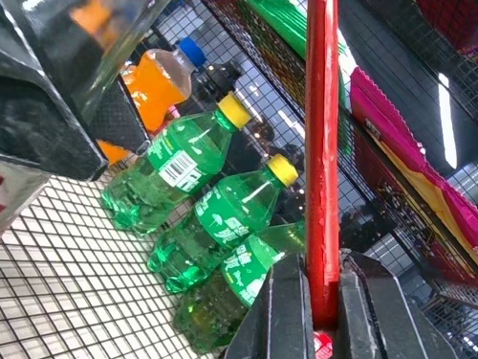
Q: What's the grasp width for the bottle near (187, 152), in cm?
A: To fit around the bottle near (187, 152), the fingers should spread 5.5 cm.
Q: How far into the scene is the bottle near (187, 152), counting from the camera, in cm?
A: From the viewpoint of this photo, the bottle near (187, 152) is 32.4 cm away.
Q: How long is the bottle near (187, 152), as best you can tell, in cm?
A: The object referred to as the bottle near (187, 152) is roughly 16.1 cm long.
